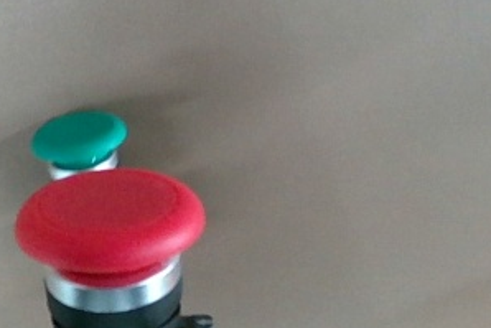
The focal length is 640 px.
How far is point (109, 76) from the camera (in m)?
0.266
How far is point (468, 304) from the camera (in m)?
0.322
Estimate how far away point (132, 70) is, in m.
0.266
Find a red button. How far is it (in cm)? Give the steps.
Location: (106, 229)
Endpoints: (15, 227), (203, 227)
Span in pixels = 203 - 15 = 188 px
Real span ~ 3.8 cm
Depth = focal length * real span / span in pixels = 640 * 3.8 / 188 = 12.9 cm
